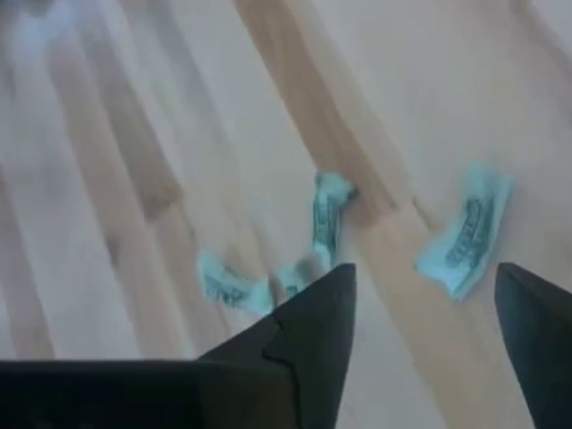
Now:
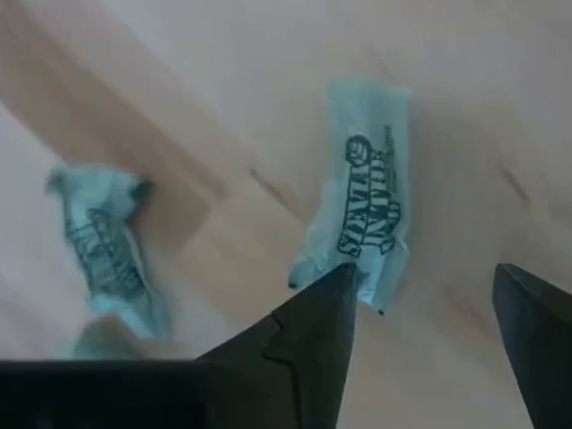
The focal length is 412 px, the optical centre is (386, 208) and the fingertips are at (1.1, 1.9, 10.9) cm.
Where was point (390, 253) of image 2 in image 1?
[474, 267]
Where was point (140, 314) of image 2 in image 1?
[331, 259]
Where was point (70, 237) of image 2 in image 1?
[314, 208]
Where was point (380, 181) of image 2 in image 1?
[481, 228]
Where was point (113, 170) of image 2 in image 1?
[343, 181]
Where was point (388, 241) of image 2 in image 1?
[475, 261]
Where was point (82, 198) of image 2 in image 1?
[326, 190]
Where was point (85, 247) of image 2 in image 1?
[319, 216]
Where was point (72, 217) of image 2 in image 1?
[319, 198]
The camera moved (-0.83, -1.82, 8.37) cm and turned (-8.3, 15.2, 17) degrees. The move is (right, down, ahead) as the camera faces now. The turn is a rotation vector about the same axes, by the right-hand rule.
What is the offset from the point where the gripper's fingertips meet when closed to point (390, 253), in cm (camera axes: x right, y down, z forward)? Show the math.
In image 1: (474, 267)
Lens distortion: small
With the camera's turn undone = (474, 267) rotated by (8.3, -15.2, -17) degrees = (369, 195)
Parallax in y = 195 - 253 = -58 px
Pixels from centre = 195 - 208 = -13 px
Depth = (focal length · move down - pixels from centre · move ahead) / parallax = (412 · (-1.82) - (-13) · 8.37) / (-58) = (-749.84 - (-108.81)) / (-58) = -641.03 / (-58) = 11.1 cm
Right of the camera = (x - centre x) · depth / focal length = (390 - 386) · 11.1 / 412 = 0.1 cm
Down from the camera = (y - centre y) · depth / focal length = (253 - 208) · 11.1 / 412 = 1.2 cm
From the fingertips = (right, down, depth) - fingertips = (0.1, 1.2, 11.1) - (1.1, 1.9, 10.9) = (-1.0, -0.7, 0.2) cm
Would the fingertips close on that exact spot? yes
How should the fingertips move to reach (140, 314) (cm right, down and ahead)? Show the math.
In image 1: (331, 259)
Lens distortion: small
With the camera's turn undone = (331, 259) rotated by (8.3, -15.2, -17) degrees = (226, 233)
Parallax in x = 226 - 140 = 86 px
Pixels from centre = 226 - 386 = -160 px
Depth = (focal length · move right - pixels from centre · move ahead) / parallax = (412 · (-0.83) - (-160) · 8.37) / 86 = (-341.96 - (-1339.2)) / 86 = 997.24 / 86 = 11.6 cm
Right of the camera = (x - centre x) · depth / focal length = (140 - 386) · 11.6 / 412 = -6.9 cm
Down from the camera = (y - centre y) · depth / focal length = (314 - 208) · 11.6 / 412 = 3.0 cm
From the fingertips = (right, down, depth) - fingertips = (-6.9, 3.0, 11.6) - (1.1, 1.9, 10.9) = (-8.0, 1.1, 0.7) cm
Would the fingertips close on that exact spot? no
